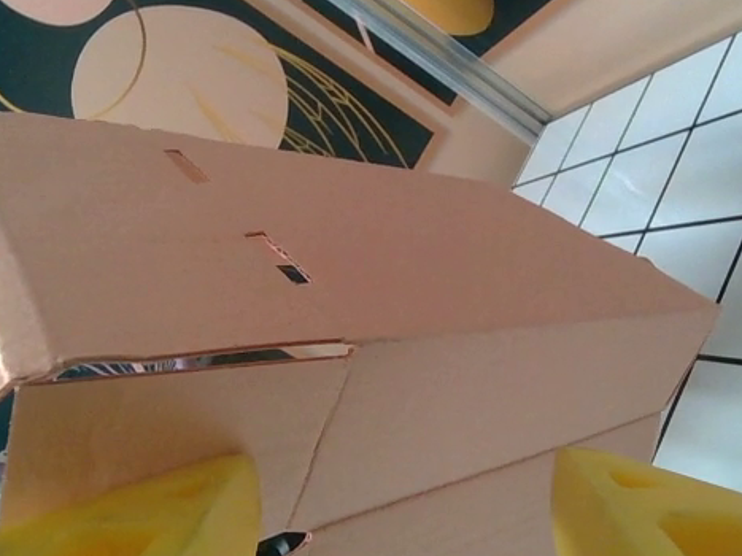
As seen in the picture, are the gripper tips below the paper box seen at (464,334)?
Yes.
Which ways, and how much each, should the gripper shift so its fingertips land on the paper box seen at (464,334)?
1.1 centimeters right / 1.3 centimeters up / 2.1 centimeters forward.
